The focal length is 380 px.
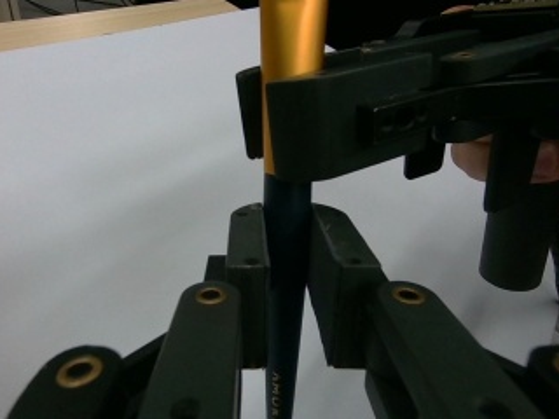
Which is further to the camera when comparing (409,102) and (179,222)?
(179,222)

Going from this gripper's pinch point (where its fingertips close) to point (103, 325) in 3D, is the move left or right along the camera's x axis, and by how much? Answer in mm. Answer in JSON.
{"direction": "left", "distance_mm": 99}

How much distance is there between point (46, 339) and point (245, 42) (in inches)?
16.53

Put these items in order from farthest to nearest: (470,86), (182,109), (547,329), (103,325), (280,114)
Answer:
(182,109) → (547,329) → (103,325) → (470,86) → (280,114)

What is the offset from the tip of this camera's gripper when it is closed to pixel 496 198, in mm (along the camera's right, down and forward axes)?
(72, -11, 19)

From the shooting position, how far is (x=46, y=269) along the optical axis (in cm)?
21.3

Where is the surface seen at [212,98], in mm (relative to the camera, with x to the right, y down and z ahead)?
(-69, -113, 381)

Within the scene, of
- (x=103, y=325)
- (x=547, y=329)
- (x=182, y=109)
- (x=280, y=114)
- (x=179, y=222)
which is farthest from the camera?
(x=182, y=109)

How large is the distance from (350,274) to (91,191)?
0.800 ft

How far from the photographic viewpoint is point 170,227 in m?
0.261

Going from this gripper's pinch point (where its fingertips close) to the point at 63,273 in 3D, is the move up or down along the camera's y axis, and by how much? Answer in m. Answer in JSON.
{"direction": "down", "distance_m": 0.030}

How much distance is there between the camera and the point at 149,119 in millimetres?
333

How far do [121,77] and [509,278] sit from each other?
35.8 cm

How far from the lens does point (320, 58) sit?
8.8 cm

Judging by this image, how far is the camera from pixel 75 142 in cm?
28.8

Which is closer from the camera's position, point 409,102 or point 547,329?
point 409,102

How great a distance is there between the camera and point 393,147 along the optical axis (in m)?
0.093

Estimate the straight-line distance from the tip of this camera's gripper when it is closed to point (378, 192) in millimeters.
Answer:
257

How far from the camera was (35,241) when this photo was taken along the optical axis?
223mm

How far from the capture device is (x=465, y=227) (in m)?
0.355

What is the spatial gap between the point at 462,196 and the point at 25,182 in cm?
38.1

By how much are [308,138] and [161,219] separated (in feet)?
0.683

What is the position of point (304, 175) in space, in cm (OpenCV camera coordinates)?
(0.5, -0.7, 8.1)

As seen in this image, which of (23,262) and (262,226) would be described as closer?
(262,226)

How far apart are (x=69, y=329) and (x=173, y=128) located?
0.641ft

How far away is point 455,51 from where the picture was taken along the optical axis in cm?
12.1

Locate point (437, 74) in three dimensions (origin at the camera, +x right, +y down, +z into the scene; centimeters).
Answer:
(4.2, -3.6, 10.3)
